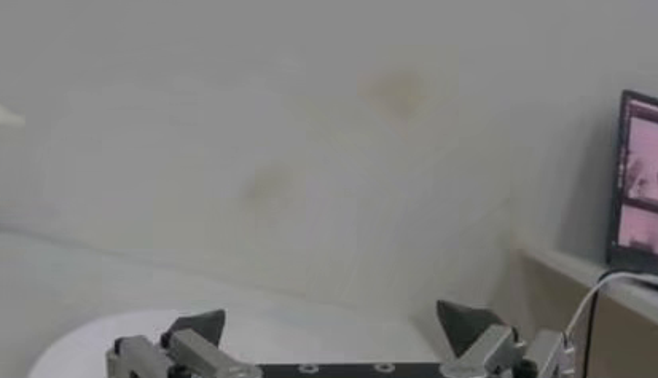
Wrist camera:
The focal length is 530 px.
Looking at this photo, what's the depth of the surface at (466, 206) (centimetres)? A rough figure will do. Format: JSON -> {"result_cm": 80}
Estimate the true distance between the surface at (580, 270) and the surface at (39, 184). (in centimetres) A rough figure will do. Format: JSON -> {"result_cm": 73}
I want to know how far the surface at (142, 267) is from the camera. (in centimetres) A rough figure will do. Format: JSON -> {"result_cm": 70}
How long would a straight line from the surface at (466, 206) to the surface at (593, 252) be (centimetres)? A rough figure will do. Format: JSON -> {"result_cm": 23}
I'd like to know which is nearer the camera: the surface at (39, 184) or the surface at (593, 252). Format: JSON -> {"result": "surface at (39, 184)"}
